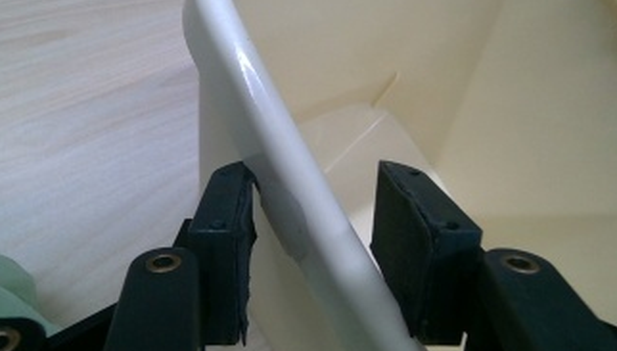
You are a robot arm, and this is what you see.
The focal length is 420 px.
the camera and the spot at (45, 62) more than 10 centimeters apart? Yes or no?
yes

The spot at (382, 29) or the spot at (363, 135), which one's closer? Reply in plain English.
The spot at (382, 29), it seems.

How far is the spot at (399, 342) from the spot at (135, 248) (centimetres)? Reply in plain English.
About 17.3 centimeters, straight-line.

